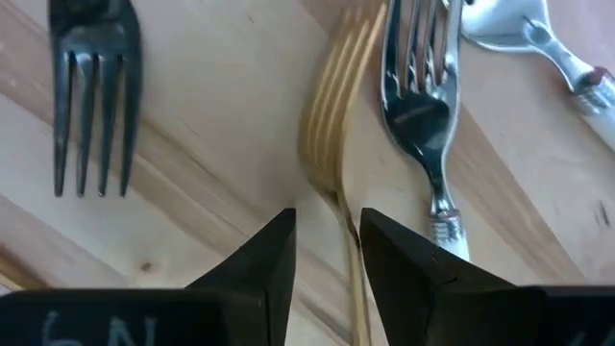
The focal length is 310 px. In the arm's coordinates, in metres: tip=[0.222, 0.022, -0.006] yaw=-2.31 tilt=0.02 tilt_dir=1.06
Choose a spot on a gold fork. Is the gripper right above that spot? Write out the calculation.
Gold fork: at (332, 144)
Where the gripper would land: (337, 218)
Offset right in the picture: about -0.002 m
Offset up in the picture: about 0.029 m
Picture right, in the arm's axes = (cos(yaw), sin(yaw)) = (cos(-2.31), sin(-2.31)) = (-0.674, -0.739)
Picture up, in the arm's axes = (-sin(yaw), cos(yaw)) = (0.739, -0.674)
Move = offset right * picture right + offset up * picture up = -0.002 * (-0.674, -0.739) + 0.029 * (0.739, -0.674) = (0.023, -0.018) m
Goal = tip + move = (0.222, 0.022) + (0.023, -0.018) = (0.245, 0.004) m
Length of the move = sqrt(0.023^2 + (-0.018)^2) = 0.029 m
Lined up (within 0.02 m)? 0.029 >= 0.02, so no
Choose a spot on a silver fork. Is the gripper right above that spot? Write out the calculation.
Silver fork: at (420, 107)
Where the gripper would land: (337, 218)
Offset right in the picture: about 0.024 m
Offset up in the picture: about 0.040 m
Picture right, in the arm's axes = (cos(yaw), sin(yaw)) = (cos(-2.31), sin(-2.31)) = (-0.674, -0.739)
Picture up, in the arm's axes = (-sin(yaw), cos(yaw)) = (0.739, -0.674)
Move = offset right * picture right + offset up * picture up = 0.024 * (-0.674, -0.739) + 0.040 * (0.739, -0.674) = (0.013, -0.045) m
Goal = tip + move = (0.222, 0.022) + (0.013, -0.045) = (0.235, -0.023) m
Length of the move = sqrt(0.013^2 + (-0.045)^2) = 0.047 m
Lined up (within 0.02 m)? 0.047 >= 0.02, so no
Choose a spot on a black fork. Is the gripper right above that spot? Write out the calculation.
Black fork: at (91, 87)
Where the gripper would land: (337, 218)
Offset right in the picture: about -0.077 m
Offset up in the picture: about 0.046 m
Picture right, in the arm's axes = (cos(yaw), sin(yaw)) = (cos(-2.31), sin(-2.31)) = (-0.674, -0.739)
Picture up, in the arm's axes = (-sin(yaw), cos(yaw)) = (0.739, -0.674)
Move = offset right * picture right + offset up * picture up = -0.077 * (-0.674, -0.739) + 0.046 * (0.739, -0.674) = (0.086, 0.026) m
Goal = tip + move = (0.222, 0.022) + (0.086, 0.026) = (0.308, 0.048) m
Length of the move = sqrt(0.086^2 + 0.026^2) = 0.090 m
Lined up (within 0.02 m)? 0.090 >= 0.02, so no
